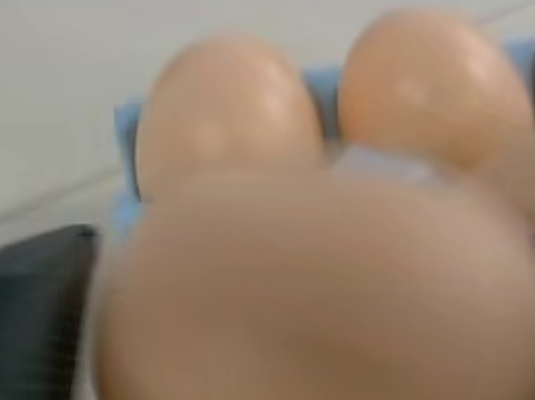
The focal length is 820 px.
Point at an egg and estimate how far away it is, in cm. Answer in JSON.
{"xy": [434, 90], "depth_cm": 16.0}
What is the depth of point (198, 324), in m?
0.081
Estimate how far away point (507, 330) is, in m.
0.080
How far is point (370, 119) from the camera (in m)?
0.164
